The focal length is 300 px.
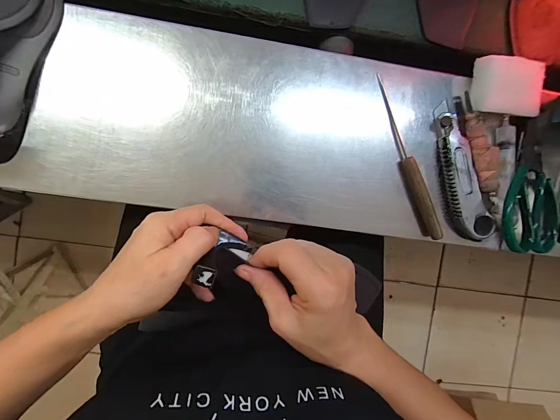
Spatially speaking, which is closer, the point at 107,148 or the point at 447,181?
the point at 107,148

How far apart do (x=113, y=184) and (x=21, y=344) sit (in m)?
0.17

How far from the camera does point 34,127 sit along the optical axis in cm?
31.2

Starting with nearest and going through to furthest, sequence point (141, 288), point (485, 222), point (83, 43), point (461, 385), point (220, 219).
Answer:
point (141, 288) → point (220, 219) → point (83, 43) → point (485, 222) → point (461, 385)

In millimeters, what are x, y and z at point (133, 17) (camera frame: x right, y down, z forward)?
(-155, -204, 317)

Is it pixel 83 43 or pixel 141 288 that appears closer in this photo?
pixel 141 288

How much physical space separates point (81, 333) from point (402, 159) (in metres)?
0.35

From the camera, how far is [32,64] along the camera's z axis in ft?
0.99

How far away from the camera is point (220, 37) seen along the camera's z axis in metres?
0.33

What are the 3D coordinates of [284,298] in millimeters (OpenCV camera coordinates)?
(4, 72, 243)

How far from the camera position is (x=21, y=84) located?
30.0 centimetres

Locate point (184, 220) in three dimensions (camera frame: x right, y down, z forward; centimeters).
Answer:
(-7.9, 0.9, 24.5)

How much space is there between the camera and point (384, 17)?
36.0cm

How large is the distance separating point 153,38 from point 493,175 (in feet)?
1.35

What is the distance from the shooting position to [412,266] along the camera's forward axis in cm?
122.3

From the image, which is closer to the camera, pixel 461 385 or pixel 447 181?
pixel 447 181

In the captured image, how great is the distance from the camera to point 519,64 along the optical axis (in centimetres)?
33.2

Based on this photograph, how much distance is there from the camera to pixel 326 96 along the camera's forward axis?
342mm

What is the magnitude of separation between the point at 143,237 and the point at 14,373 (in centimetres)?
12.2

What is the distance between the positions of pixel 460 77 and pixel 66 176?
0.47 m

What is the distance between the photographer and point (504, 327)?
4.113 ft

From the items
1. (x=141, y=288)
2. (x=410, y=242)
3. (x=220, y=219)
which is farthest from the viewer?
(x=410, y=242)

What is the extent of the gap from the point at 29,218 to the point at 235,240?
1.16 metres
